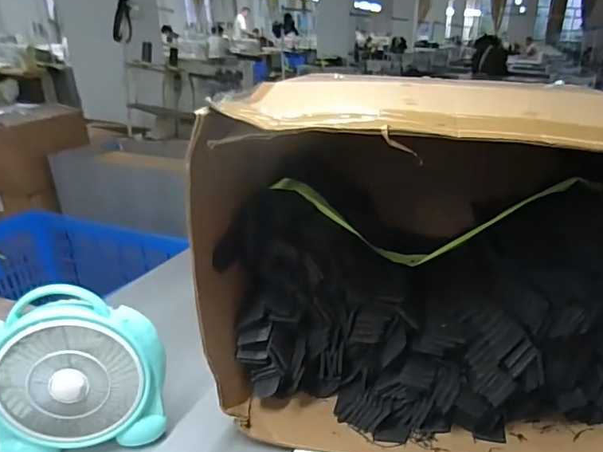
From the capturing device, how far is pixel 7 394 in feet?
2.39

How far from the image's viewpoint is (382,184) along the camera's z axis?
1067mm

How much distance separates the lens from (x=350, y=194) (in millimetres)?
1083

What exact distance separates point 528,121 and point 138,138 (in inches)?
95.81

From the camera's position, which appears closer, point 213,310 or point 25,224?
point 213,310

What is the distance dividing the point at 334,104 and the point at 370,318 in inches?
12.32

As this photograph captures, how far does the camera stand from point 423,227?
41.96 inches

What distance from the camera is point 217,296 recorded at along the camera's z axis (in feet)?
2.32

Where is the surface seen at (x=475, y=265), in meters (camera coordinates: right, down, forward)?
(0.296, 0.068, 0.792)

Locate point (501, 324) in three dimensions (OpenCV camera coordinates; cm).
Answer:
(29.7, 14.6, 67.8)

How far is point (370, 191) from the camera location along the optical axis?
1.08m

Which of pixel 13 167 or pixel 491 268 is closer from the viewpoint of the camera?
pixel 491 268

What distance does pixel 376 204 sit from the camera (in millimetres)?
1094

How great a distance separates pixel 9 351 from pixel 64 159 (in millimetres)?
2165

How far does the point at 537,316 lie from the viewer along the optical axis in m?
0.66

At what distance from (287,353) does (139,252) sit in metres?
1.37

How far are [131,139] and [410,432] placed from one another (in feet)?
7.80

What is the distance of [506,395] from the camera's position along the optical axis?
2.160 ft

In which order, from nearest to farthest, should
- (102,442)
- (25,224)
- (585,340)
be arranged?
1. (585,340)
2. (102,442)
3. (25,224)

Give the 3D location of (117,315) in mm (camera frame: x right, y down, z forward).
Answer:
(-252, 130, 718)

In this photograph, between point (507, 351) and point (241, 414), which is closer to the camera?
point (507, 351)

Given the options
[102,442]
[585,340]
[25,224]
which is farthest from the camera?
[25,224]

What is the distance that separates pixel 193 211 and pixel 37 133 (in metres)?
1.92
